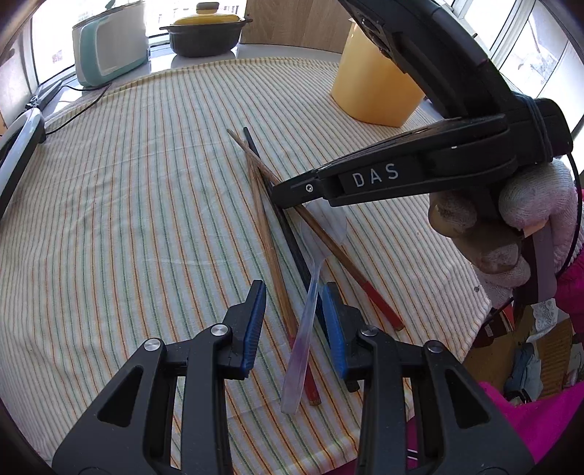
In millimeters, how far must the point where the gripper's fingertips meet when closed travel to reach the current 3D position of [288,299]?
13

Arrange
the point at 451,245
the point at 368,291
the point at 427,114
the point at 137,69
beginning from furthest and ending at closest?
the point at 427,114
the point at 137,69
the point at 451,245
the point at 368,291

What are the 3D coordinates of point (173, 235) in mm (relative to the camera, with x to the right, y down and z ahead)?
(-84, 3, 144)

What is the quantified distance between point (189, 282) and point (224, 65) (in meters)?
0.359

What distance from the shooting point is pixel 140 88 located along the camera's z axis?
0.226 meters

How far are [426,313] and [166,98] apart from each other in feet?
1.220

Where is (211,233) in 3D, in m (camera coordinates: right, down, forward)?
(-0.058, 0.002, 0.152)

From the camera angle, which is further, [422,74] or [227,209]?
[227,209]

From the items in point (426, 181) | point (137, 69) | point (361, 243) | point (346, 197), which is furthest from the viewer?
point (137, 69)

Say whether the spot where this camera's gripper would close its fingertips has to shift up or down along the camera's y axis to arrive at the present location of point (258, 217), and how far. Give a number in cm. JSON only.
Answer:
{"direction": "up", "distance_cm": 4.5}

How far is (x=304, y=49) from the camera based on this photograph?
460 mm

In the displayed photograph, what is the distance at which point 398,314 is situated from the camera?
0.153 metres

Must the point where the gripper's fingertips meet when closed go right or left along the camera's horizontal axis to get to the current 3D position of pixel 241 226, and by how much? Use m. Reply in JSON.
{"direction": "left", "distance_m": 0.037}

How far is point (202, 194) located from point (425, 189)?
0.507ft

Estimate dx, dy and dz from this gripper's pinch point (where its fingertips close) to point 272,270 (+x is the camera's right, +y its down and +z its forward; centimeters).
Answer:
(-1.3, -0.9, 1.7)

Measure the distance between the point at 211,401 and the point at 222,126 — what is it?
234 millimetres

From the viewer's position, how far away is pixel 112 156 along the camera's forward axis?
0.161m

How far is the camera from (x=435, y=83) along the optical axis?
0.061 meters

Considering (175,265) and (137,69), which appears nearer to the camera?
(175,265)

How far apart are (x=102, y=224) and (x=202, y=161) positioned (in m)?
0.103

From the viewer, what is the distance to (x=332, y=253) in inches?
6.55

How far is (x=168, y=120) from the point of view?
0.201 meters

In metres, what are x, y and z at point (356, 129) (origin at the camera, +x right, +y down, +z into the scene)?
(0.083, -0.133, 0.267)

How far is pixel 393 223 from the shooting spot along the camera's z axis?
198 millimetres

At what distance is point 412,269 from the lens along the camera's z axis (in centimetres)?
17.7

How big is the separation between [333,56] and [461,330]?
673 millimetres

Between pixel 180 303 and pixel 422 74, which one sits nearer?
pixel 422 74
